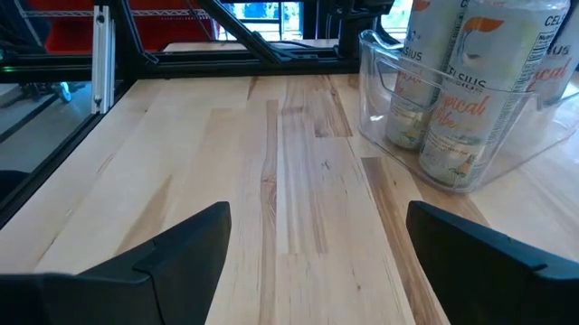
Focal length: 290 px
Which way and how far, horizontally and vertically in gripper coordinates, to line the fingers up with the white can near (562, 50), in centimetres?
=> Move the gripper 18.0 centimetres to the right and 5.8 centimetres up.
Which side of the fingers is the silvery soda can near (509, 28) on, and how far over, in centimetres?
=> Looks like 12.5 centimetres to the right.
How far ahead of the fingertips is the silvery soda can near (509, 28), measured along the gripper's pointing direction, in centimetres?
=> Looks like 10.5 centimetres.
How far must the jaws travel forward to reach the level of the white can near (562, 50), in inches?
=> Still 5.0 inches.
